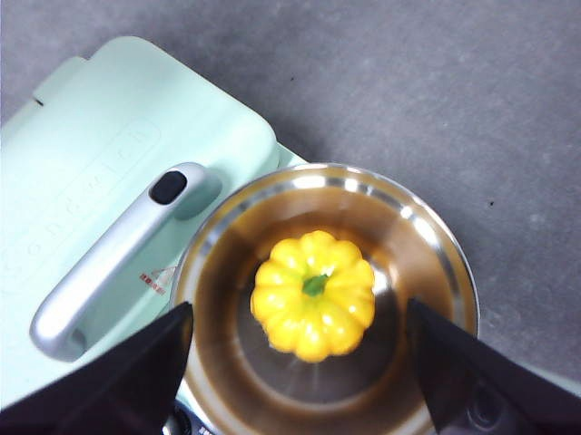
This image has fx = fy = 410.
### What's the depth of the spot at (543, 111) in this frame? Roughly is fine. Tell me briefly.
40 cm from the camera.

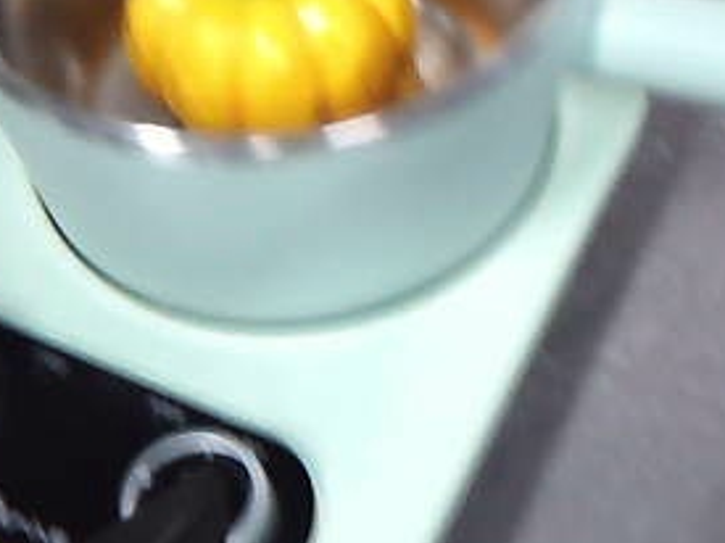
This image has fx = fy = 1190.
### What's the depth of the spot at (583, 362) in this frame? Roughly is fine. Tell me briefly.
38 cm from the camera.

